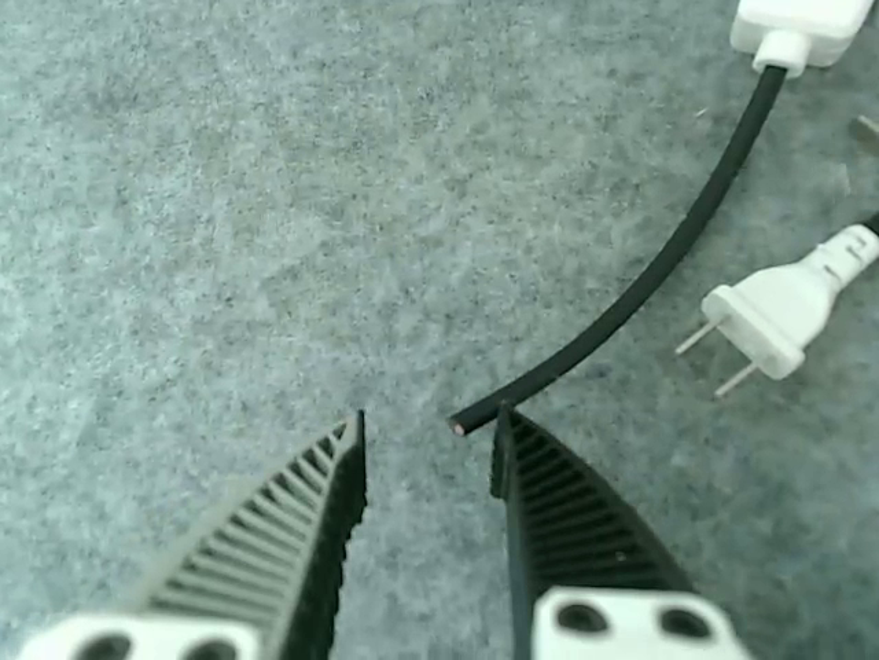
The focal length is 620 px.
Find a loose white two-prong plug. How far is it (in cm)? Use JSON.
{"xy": [776, 310], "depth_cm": 13.8}
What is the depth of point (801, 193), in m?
0.157
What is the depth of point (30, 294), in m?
0.190
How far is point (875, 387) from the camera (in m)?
0.142
